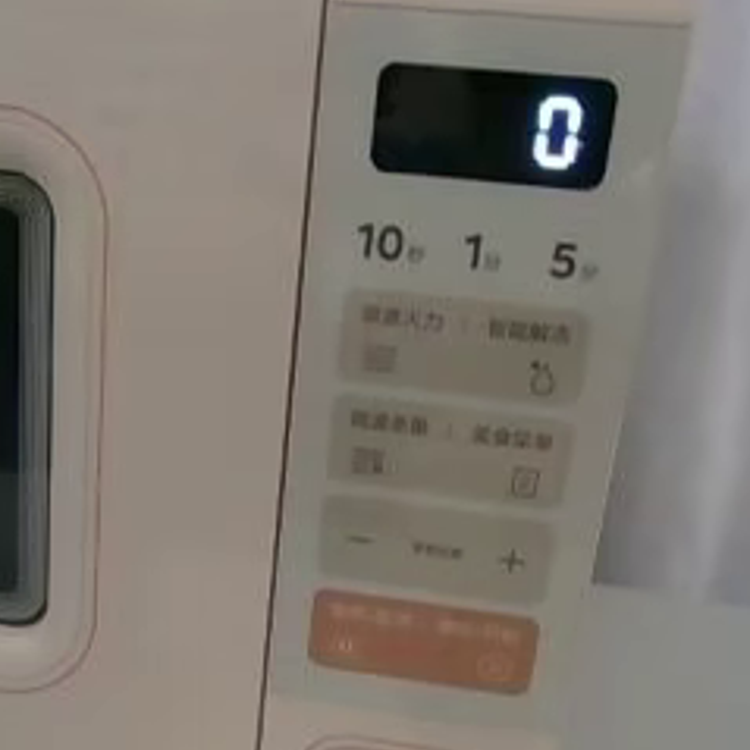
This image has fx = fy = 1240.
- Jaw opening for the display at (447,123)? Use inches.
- 0.9 inches.
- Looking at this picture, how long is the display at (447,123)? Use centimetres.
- 5.2 centimetres.
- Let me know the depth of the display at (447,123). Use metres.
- 0.279 metres.
